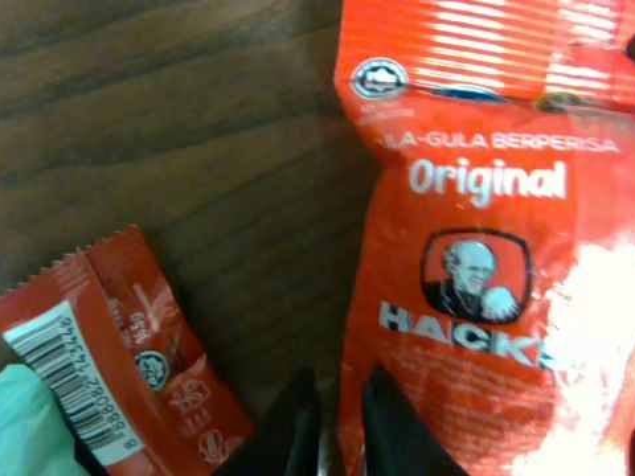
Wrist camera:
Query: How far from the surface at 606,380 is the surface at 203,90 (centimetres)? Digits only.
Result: 9.9
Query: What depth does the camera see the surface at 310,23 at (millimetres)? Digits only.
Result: 94
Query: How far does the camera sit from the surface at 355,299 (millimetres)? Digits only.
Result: 88
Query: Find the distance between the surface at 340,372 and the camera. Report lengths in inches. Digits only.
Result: 3.9
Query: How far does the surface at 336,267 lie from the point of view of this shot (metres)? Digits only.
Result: 0.098
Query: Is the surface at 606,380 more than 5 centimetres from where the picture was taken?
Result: yes
